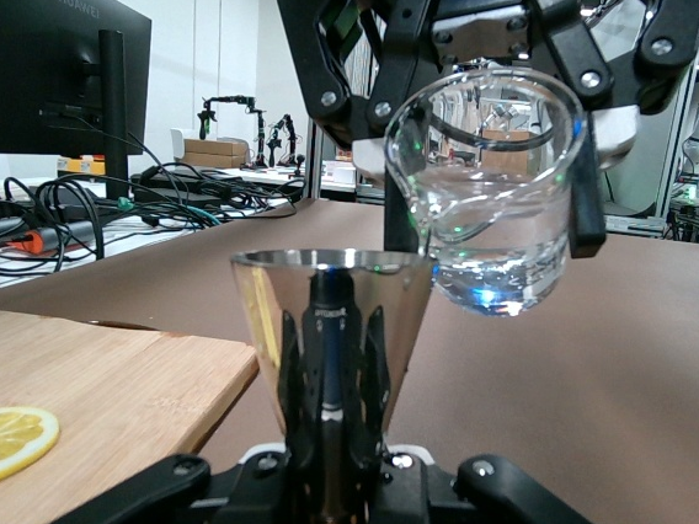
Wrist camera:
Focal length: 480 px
What's the actual width across the cup at [483, 148]?
Answer: 5.7cm
